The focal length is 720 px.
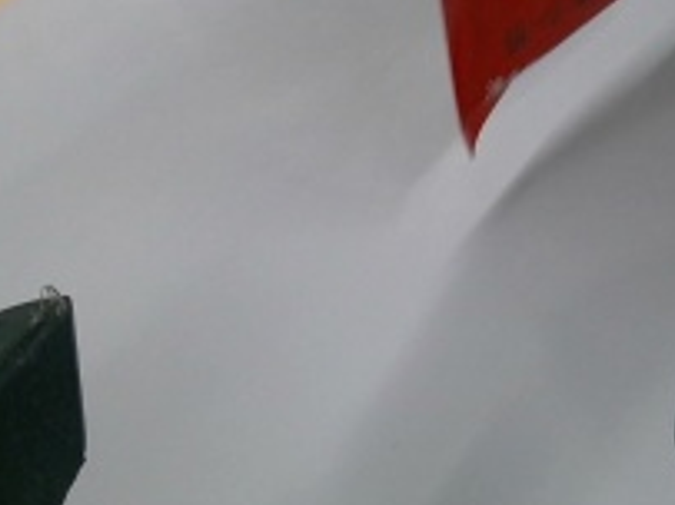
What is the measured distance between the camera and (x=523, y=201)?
25.5cm

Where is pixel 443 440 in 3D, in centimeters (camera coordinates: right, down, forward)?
(3.0, 5.3, 20.1)

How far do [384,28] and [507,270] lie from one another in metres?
0.150

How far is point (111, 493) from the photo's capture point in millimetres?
203

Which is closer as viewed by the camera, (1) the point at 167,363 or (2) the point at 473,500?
(2) the point at 473,500

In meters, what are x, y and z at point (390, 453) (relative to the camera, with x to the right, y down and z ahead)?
(0.015, 0.056, 0.200)

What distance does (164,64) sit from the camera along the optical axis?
0.339 m

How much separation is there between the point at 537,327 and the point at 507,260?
0.090 feet

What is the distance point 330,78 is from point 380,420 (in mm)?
165

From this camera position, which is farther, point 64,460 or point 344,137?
point 344,137

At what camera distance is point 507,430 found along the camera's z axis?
0.201m

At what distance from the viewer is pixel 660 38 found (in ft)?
0.993

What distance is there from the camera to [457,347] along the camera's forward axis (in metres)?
0.220

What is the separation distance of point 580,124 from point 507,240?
0.208 ft

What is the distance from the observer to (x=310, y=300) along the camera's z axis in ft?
0.783

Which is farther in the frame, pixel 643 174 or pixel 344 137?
pixel 344 137

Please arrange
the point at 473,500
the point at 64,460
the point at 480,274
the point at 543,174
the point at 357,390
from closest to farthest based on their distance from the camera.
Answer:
the point at 64,460, the point at 473,500, the point at 357,390, the point at 480,274, the point at 543,174

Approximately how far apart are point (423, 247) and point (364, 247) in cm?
2.0

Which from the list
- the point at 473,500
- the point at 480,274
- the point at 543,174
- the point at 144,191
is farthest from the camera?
the point at 144,191

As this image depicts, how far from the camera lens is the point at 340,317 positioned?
232 mm

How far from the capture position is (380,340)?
22.5 cm

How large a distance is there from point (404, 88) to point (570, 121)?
0.068 meters

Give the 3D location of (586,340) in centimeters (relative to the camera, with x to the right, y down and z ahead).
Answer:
(7.4, 2.6, 21.6)
